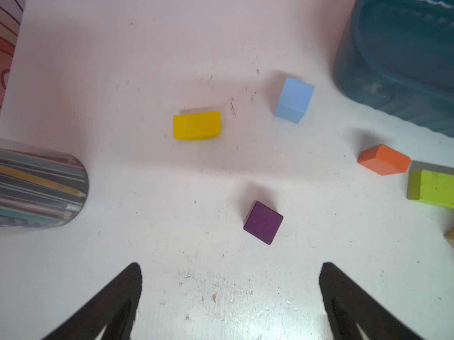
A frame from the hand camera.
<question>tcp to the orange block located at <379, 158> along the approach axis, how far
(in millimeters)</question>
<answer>Approximately 101 millimeters.</answer>
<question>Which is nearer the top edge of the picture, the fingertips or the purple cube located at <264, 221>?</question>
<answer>The purple cube located at <264, 221> is nearer the top of the picture than the fingertips.</answer>
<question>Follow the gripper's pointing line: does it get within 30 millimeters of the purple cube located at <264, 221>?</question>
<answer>nope</answer>
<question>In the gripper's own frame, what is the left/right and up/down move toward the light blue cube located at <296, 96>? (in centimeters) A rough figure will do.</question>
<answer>Move the gripper 7 centimeters right and 6 centimeters up.</answer>
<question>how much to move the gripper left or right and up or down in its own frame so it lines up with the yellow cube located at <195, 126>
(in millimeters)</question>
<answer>To line the gripper up with the yellow cube located at <195, 126> in its own frame, it should move 38 millimeters left and 30 millimeters up.</answer>
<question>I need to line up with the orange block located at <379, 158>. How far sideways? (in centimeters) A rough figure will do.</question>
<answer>14 centimeters right, roughly.</answer>
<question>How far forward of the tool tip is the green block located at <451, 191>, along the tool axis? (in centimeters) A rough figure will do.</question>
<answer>It's 9 centimeters.</answer>
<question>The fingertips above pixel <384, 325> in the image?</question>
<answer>Yep.</answer>
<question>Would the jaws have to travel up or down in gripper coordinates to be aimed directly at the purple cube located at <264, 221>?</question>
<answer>In the gripper frame, the vertical direction toward the purple cube located at <264, 221> is down.</answer>
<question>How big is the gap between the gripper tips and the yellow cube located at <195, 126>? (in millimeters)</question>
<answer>About 153 millimeters.</answer>
